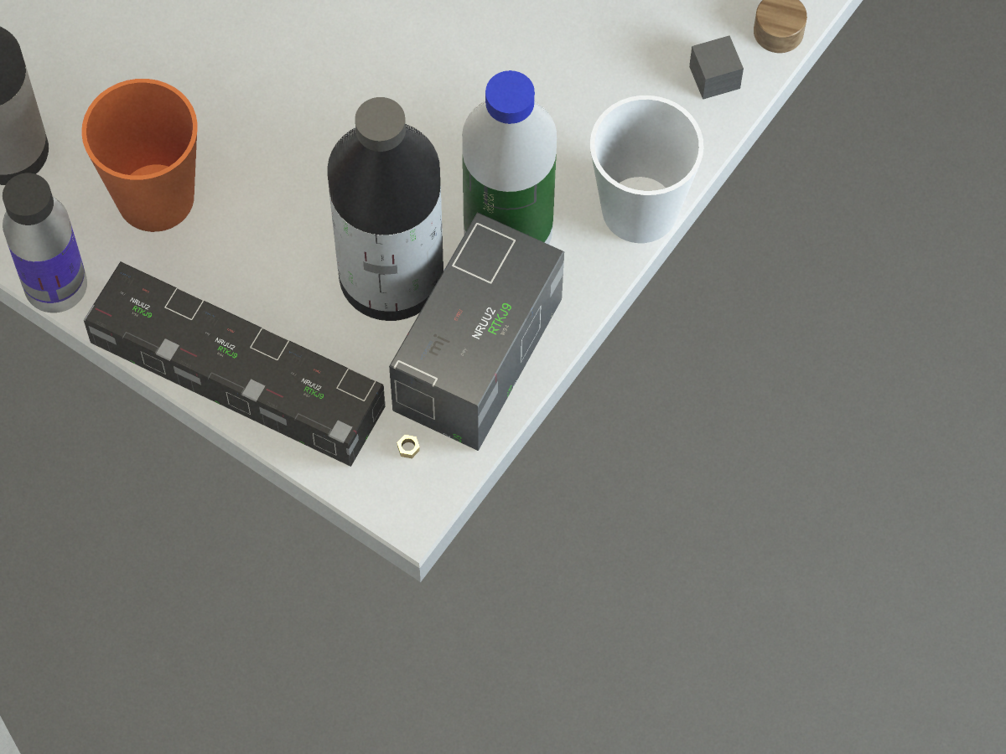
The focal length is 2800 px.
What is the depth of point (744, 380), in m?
2.65
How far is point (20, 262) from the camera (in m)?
1.79
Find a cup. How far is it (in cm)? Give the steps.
Pixel: (144, 145)
Edge pixels: (87, 152), (195, 157)
Span in pixels = √((195 − 87)² + (157 − 152)²) = 108 px
Physical span ≈ 7.2 cm
Depth = focal length × physical span ÷ span in pixels = 2800 × 7.2 ÷ 108 = 186.7 cm
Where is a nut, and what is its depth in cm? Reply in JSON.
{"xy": [408, 440], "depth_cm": 180.7}
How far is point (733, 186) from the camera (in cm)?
273.7
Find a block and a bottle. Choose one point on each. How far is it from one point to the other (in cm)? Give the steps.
Block: at (716, 67), depth ≈ 189.4 cm
Bottle: at (510, 158), depth ≈ 173.6 cm
Difference in the image plane ≈ 15.8 cm
Depth difference = 189.4 − 173.6 = 15.8 cm
Total distance = √(difference in the image plane² + depth difference²) = √(15.8² + 15.8²) = 22.3 cm
